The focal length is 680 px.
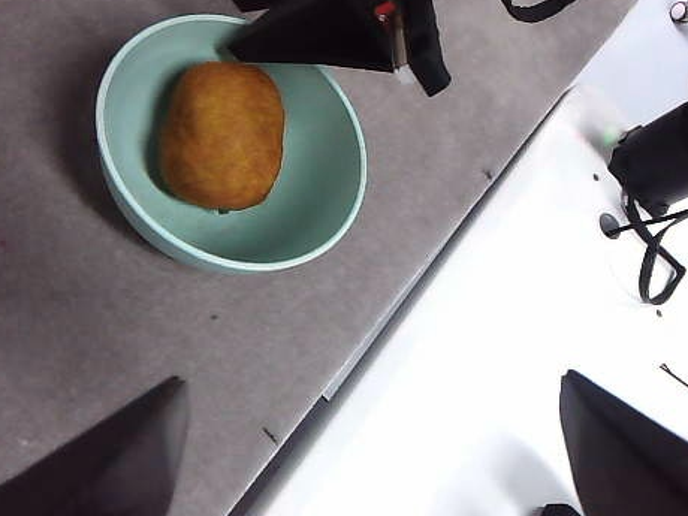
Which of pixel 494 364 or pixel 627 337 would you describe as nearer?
pixel 494 364

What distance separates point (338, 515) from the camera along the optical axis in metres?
0.322

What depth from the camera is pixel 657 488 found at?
8.6 cm

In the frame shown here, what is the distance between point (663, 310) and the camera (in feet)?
1.558

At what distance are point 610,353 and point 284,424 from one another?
23.2 centimetres

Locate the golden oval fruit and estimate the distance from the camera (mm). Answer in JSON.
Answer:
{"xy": [222, 136], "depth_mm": 294}

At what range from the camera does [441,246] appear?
401 millimetres

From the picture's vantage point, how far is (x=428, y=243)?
0.394m

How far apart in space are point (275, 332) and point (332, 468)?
0.070 m

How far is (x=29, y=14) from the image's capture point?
1.056 feet

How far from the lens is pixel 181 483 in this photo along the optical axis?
0.294m

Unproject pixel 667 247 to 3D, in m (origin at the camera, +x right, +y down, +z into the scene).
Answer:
(0.241, -0.008, 0.496)

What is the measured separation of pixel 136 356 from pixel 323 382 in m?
0.090

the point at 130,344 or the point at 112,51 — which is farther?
the point at 112,51

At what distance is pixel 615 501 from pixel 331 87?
262 mm

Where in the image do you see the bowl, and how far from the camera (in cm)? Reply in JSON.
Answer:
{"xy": [320, 192], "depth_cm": 33.3}

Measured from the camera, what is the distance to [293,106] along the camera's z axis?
34.2 cm

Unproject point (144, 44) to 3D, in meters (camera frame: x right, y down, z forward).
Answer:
(-0.085, -0.091, 0.291)

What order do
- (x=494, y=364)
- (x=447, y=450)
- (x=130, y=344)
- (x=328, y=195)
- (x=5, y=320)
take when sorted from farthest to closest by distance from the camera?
1. (x=494, y=364)
2. (x=447, y=450)
3. (x=328, y=195)
4. (x=130, y=344)
5. (x=5, y=320)
